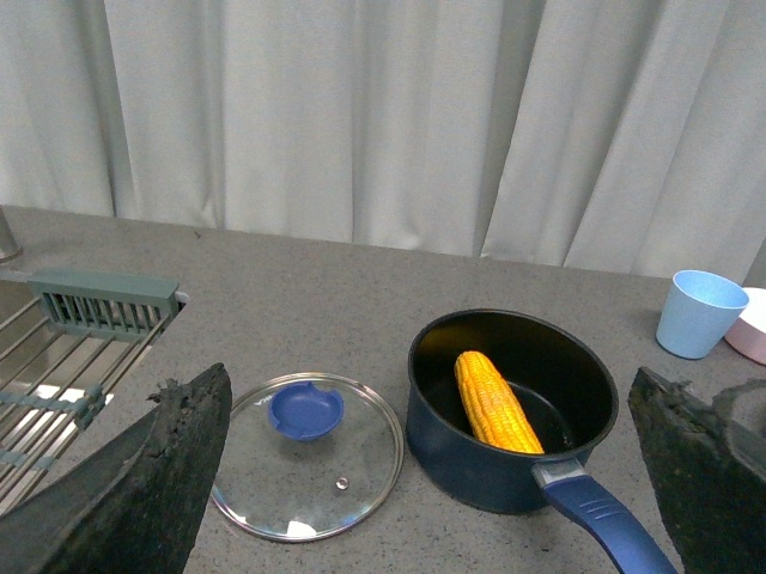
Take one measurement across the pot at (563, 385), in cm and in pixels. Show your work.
Real size ≈ 15.1 cm
Edge pixels: (519, 512), (590, 350)
Size in pixels = √((590 − 519)² + (512 − 350)²) = 177 px
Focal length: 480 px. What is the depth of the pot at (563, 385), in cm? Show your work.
Depth = focal length × real size ÷ size in pixels = 480 × 15.1 ÷ 177 = 40.9 cm
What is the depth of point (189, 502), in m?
0.082
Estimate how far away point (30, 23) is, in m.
0.609
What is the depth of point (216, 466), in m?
0.092
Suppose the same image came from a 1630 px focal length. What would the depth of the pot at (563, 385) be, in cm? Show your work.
Depth = focal length × real size ÷ size in pixels = 1630 × 15.1 ÷ 177 = 139.1 cm
